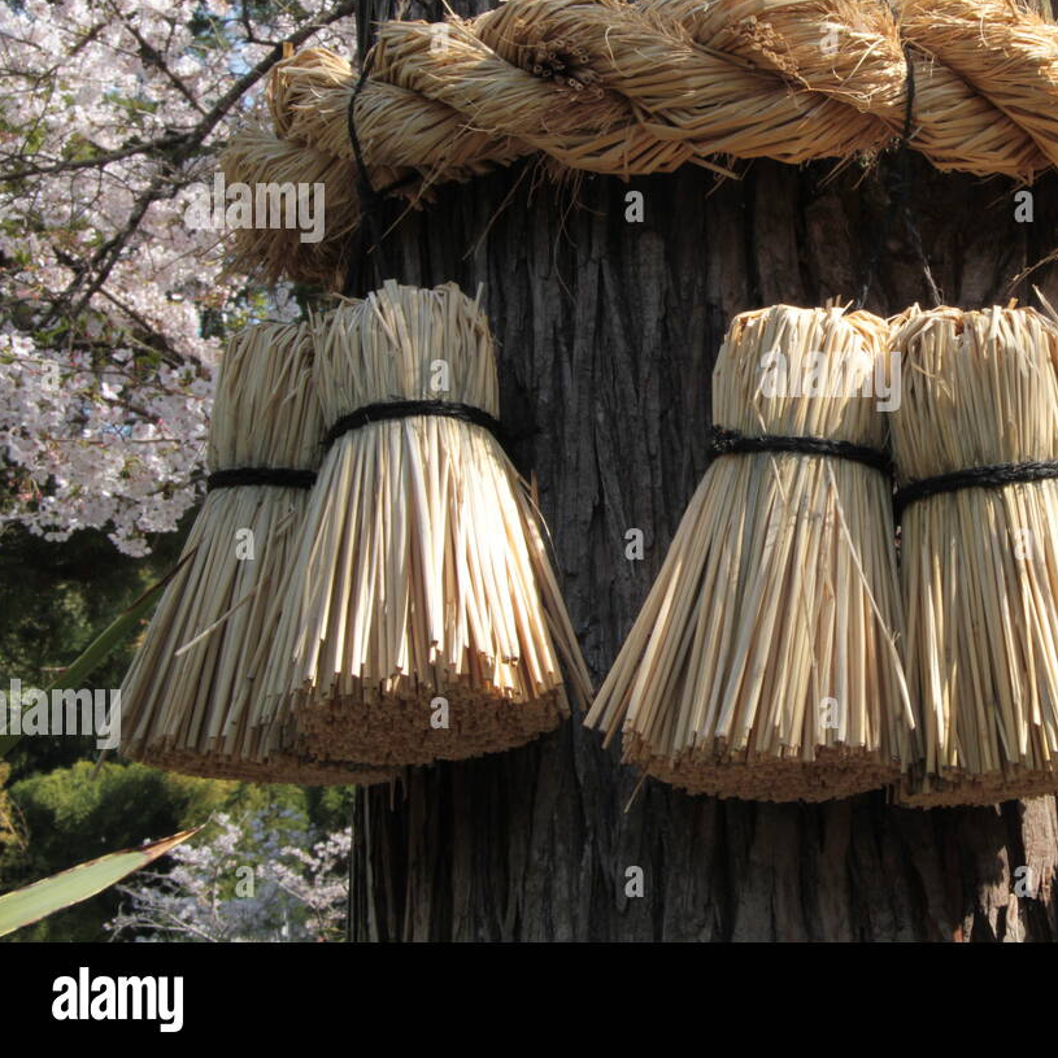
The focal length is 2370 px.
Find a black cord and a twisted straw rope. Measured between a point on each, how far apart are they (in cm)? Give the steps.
Black cord: at (364, 191), depth ≈ 223.7 cm
Twisted straw rope: at (796, 113), depth ≈ 208.8 cm
Difference in the image plane ≈ 41.3 cm
Depth difference = 223.7 − 208.8 = 14.9 cm
Straight-line distance = √(difference in the image plane² + depth difference²) = √(41.3² + 14.9²) = 43.9 cm
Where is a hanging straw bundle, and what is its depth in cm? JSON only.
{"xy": [1015, 573], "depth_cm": 198.9}
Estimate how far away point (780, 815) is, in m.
2.058
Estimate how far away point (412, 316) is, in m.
2.100
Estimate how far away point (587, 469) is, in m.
2.154
